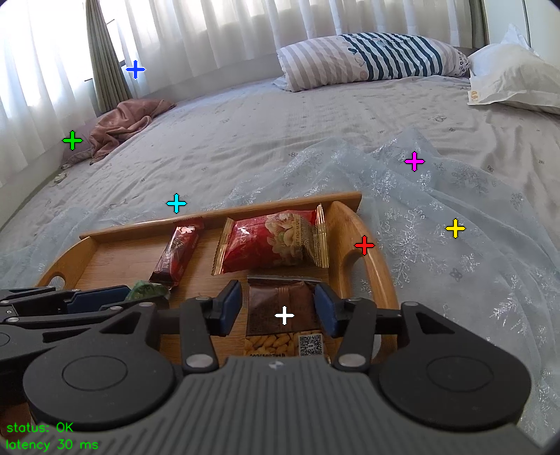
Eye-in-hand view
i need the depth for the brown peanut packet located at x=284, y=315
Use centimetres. It's 16.2 centimeters away.
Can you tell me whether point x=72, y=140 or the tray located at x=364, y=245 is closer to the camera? The closer one is the tray located at x=364, y=245.
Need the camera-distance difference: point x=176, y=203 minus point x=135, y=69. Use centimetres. Around -90.3 centimeters, I think.
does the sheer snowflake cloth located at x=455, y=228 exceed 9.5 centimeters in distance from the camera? Yes.
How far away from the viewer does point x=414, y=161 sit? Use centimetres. Approximately 26.8 centimeters.
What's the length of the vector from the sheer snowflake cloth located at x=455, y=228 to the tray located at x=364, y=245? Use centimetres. approx 9.8 centimeters
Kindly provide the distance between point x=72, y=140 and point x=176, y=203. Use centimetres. ~114.0 centimeters
